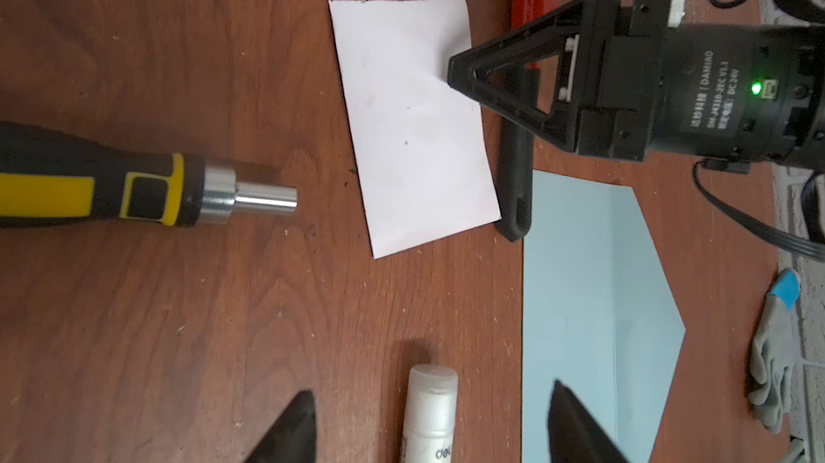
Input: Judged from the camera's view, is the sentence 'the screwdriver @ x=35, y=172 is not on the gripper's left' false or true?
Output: False.
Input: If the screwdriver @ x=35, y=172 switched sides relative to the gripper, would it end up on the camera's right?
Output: Yes.
